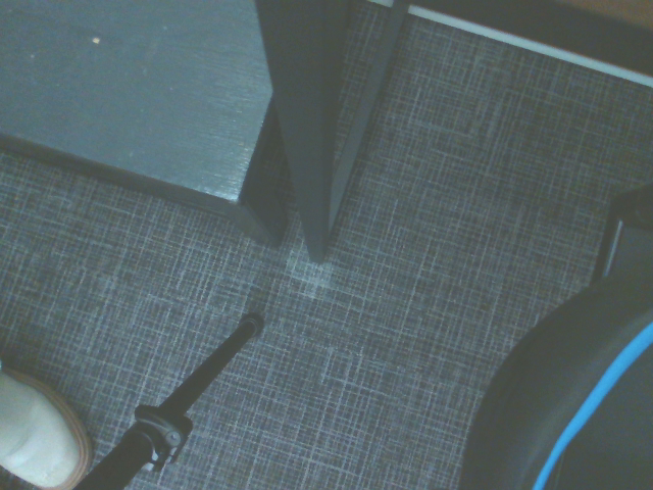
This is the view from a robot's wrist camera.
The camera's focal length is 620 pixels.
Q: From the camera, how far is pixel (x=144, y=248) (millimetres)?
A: The camera is 822mm from pixel (x=144, y=248).
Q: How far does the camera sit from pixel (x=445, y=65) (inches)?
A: Estimated at 33.5in.
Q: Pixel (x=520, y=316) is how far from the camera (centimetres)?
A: The depth is 81.7cm.
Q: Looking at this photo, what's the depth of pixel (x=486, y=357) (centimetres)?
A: Approximately 81.1cm.
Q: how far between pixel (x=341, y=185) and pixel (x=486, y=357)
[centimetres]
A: Looks like 29.5cm.
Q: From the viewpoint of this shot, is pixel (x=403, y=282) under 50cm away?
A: No
